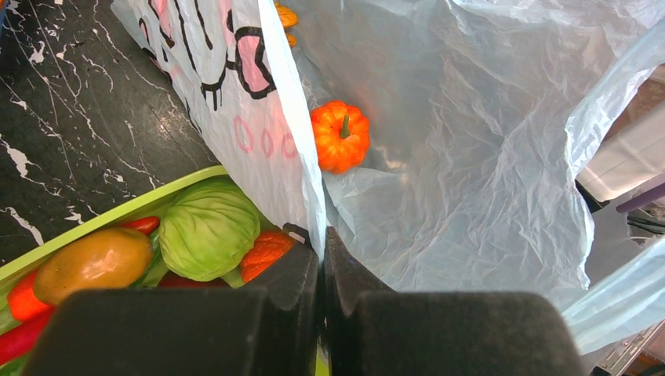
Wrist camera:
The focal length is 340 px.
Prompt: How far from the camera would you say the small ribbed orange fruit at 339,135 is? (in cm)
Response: 37.3 centimeters

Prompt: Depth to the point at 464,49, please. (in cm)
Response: 25.7 centimeters

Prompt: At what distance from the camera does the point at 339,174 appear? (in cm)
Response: 40.0 centimeters

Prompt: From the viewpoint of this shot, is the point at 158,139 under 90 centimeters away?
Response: yes

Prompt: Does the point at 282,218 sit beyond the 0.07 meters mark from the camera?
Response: yes

